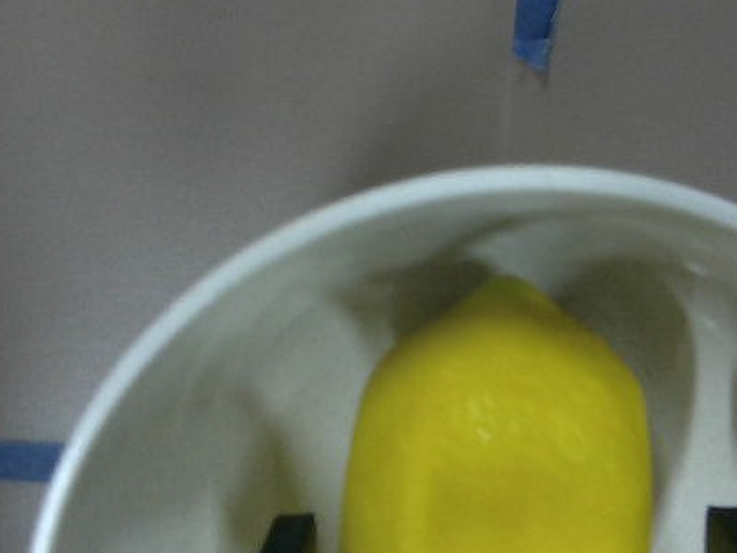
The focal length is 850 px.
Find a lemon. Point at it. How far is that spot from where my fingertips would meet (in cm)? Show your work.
Where the fingertips would meet: pixel (507, 546), depth ≈ 16.0 cm
Lemon: pixel (497, 524), depth ≈ 13.7 cm
Ahead = object depth − fingertip depth = 13.7 − 16.0 = -2.3 cm
Right of the fingertips ≈ -0.3 cm
Down from the fingertips ≈ -1.2 cm
Total distance = √(ahead² + right² + down²) = √((-2.3)² + (-0.3)² + (-1.2)²) = 2.6 cm
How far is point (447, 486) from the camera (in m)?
0.138
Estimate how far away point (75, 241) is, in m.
0.192
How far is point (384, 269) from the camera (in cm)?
18.4
